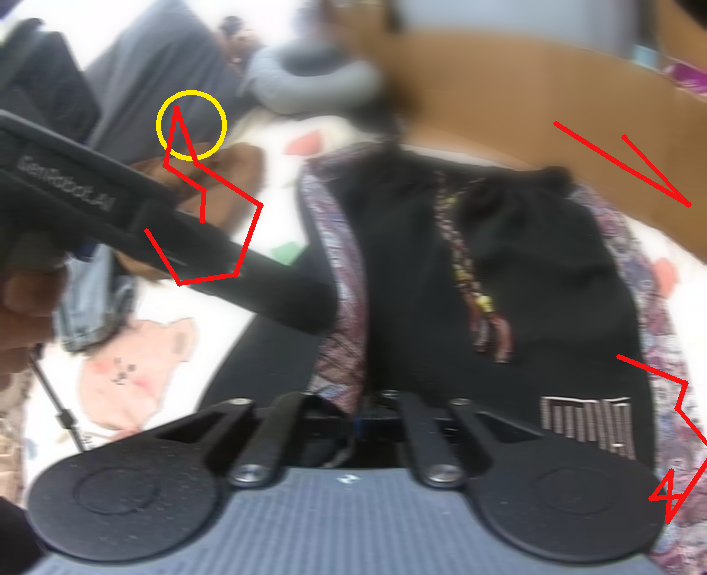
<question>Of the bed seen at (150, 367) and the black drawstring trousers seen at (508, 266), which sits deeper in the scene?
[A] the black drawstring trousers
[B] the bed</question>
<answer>[B]</answer>
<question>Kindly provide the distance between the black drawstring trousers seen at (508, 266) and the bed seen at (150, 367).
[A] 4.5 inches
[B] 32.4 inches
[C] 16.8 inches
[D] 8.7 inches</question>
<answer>[C]</answer>
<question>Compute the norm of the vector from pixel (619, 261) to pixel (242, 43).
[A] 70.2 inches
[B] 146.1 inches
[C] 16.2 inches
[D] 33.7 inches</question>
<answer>[D]</answer>
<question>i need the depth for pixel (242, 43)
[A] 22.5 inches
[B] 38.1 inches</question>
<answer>[A]</answer>
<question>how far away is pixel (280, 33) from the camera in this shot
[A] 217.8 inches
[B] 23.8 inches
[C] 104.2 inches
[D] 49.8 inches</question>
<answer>[B]</answer>
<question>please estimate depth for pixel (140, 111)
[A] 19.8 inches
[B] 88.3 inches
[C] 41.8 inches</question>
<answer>[A]</answer>
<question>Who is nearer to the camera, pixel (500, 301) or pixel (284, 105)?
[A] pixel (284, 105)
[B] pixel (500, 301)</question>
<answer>[B]</answer>
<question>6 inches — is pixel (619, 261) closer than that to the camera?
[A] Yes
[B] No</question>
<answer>[B]</answer>
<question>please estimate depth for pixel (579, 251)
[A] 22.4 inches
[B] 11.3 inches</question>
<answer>[B]</answer>
